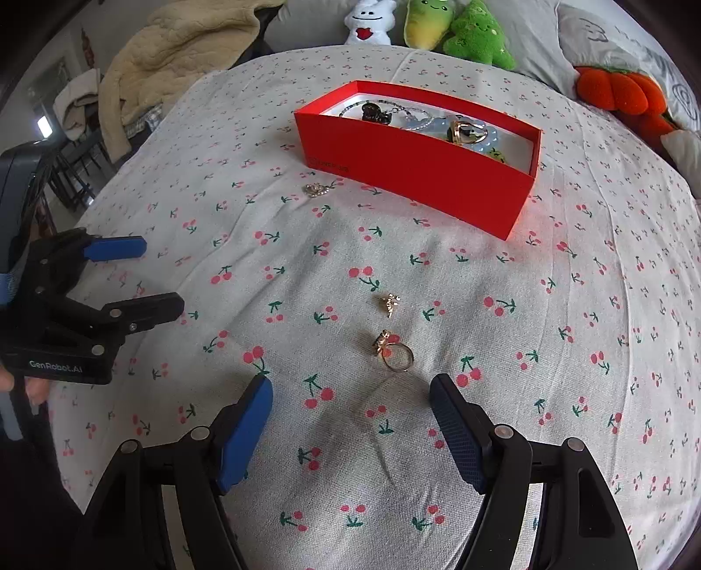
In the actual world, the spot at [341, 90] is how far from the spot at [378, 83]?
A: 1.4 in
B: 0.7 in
A

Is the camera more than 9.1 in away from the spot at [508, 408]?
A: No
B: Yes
A

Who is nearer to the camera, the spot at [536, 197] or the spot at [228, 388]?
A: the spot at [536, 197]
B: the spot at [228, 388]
B

